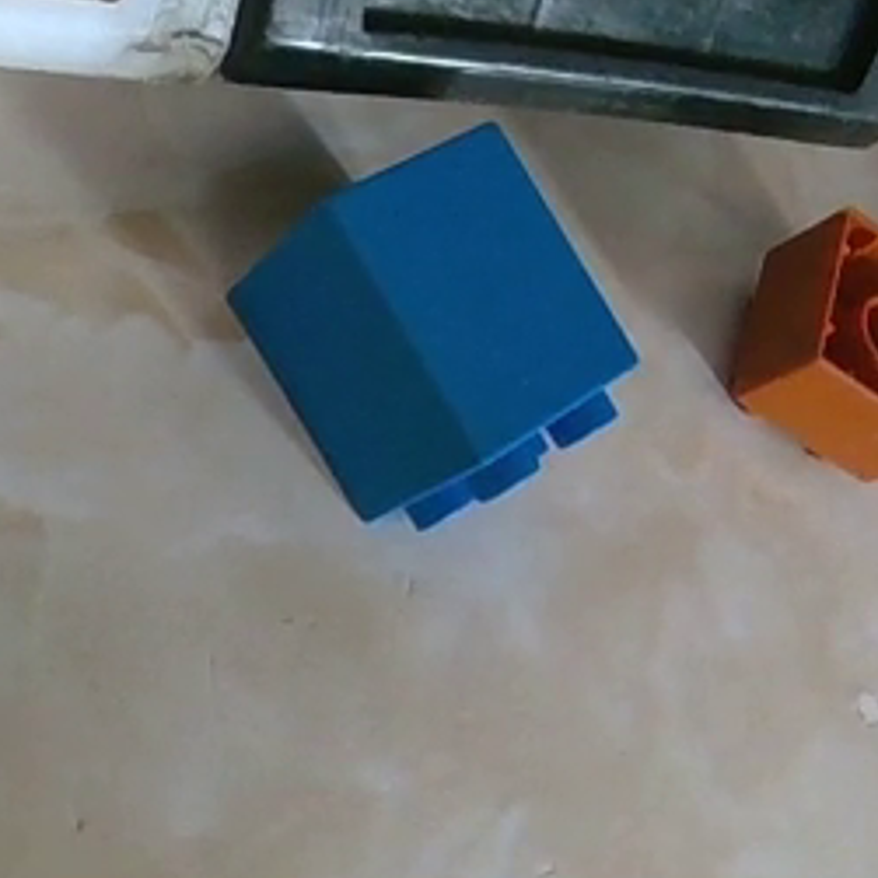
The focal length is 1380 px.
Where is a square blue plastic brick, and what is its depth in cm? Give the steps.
Pixel: (428, 323)
Opposite edges: (350, 190), (523, 478)
Size in pixels = √((523 − 350)² + (478 − 190)²) = 336 px
Real size ≈ 4.2 cm
Distance from the camera = focal length × real size ÷ size in pixels = 1380 × 4.2 ÷ 336 = 17.2 cm
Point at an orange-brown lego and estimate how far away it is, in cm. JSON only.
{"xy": [858, 344], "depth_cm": 22.0}
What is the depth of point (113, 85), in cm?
19.6
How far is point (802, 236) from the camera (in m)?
0.230
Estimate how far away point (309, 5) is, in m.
0.168
